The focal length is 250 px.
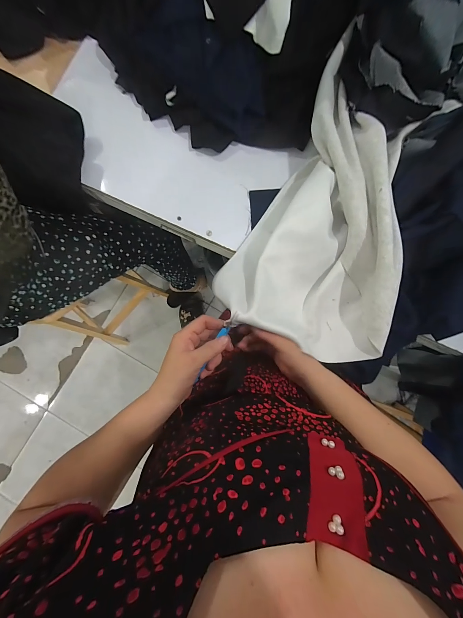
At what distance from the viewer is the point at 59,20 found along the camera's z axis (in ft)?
1.70

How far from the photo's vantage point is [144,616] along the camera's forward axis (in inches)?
5.04

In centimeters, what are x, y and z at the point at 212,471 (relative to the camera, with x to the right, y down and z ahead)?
(-1.5, 12.7, 19.6)

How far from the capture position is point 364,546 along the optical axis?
17.6cm

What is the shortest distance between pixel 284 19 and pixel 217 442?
1.963 ft

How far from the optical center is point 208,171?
0.53m

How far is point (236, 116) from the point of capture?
18.58 inches

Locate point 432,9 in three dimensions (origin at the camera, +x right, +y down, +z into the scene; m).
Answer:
(0.306, -0.456, 0.384)

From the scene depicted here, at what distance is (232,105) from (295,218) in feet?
0.83

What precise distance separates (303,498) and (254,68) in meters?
0.61

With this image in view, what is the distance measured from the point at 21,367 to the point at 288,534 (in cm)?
147.5

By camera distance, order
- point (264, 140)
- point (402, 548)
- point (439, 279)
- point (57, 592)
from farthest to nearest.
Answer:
point (264, 140)
point (439, 279)
point (402, 548)
point (57, 592)

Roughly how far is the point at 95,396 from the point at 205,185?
3.704ft

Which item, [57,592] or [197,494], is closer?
[57,592]

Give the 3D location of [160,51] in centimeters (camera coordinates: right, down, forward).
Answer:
(-12.5, -45.4, 44.5)

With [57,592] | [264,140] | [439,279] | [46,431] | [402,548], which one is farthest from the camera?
[46,431]

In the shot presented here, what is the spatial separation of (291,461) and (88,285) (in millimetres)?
572

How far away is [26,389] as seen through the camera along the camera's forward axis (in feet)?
3.94

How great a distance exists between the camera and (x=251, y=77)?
0.45 metres

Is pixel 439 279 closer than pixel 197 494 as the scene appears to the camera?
No

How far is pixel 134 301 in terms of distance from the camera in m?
1.07

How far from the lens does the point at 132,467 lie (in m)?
0.33

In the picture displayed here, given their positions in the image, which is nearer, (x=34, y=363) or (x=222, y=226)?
(x=222, y=226)
